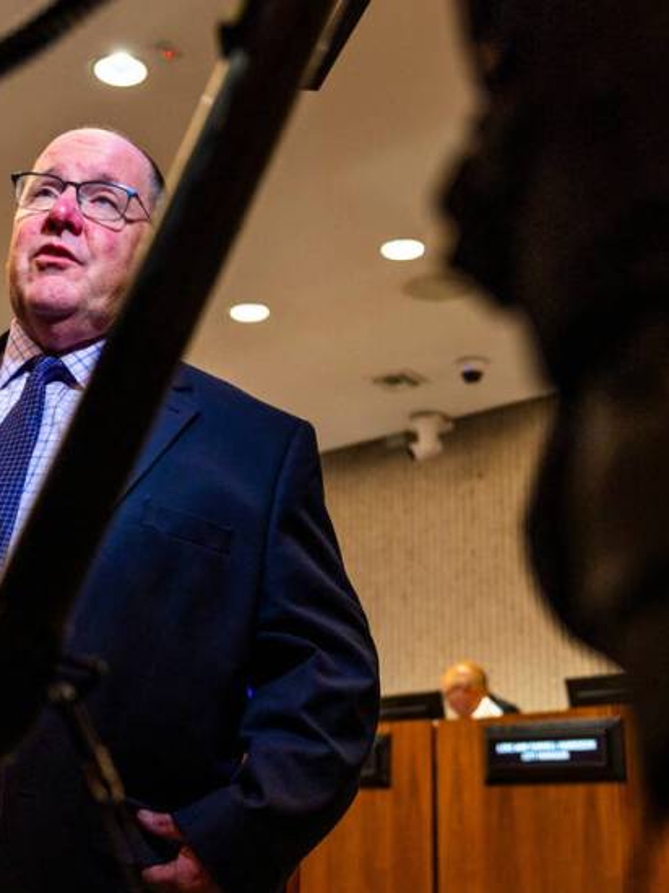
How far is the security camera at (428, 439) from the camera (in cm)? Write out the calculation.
Edge pixels: (426, 411), (426, 460)
Real size ≈ 28.8 cm
Apparent size = 460 − 411 = 49 px
Focal length ≈ 1320 px
Depth = focal length × real size / apparent size = 1320 × 28.8 / 49 = 775.8 cm
